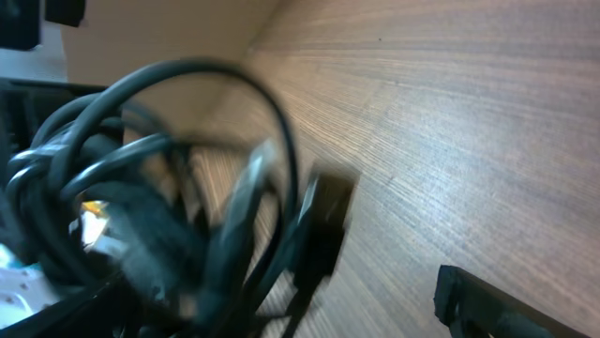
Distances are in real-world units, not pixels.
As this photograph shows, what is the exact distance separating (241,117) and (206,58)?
29.3cm

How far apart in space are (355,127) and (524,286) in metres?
0.229

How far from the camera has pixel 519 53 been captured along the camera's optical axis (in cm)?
25.1

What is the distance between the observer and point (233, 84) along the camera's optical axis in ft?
2.698

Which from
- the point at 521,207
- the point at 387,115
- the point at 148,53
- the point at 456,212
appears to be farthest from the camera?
the point at 148,53

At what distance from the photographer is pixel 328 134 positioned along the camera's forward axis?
399mm

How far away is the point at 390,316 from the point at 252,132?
0.426 meters

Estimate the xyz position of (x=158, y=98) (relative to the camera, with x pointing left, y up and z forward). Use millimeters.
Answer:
(382, 194, 838)

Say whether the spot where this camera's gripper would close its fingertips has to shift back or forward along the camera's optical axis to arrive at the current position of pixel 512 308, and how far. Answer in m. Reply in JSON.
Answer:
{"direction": "back", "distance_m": 0.028}

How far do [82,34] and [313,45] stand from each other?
56.7 cm

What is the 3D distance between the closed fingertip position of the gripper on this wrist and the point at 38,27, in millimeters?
161

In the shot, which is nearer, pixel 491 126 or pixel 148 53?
pixel 491 126

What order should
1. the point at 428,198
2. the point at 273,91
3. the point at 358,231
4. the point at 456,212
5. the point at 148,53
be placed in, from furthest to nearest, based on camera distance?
the point at 148,53 > the point at 273,91 > the point at 358,231 > the point at 428,198 > the point at 456,212

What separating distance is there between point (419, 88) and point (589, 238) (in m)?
0.195

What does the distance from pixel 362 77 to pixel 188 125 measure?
64.3cm

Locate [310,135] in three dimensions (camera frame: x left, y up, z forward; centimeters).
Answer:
(-2.0, 4.6, 43.0)

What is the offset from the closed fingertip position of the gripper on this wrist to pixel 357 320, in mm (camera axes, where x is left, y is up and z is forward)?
(-51, -92, 157)

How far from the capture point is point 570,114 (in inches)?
8.06

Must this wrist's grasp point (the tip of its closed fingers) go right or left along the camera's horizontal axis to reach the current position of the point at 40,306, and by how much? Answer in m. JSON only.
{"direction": "left", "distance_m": 0.299}

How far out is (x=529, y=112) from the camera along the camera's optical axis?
8.87 inches

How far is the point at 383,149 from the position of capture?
31.7cm

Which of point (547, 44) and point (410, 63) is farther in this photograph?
point (410, 63)

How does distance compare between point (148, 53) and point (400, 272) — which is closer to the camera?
point (400, 272)

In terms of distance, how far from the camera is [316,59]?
526mm

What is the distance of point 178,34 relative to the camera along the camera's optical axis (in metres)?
0.791

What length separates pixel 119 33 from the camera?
738 millimetres

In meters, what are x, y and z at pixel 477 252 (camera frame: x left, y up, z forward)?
(-0.125, -0.058, 0.209)
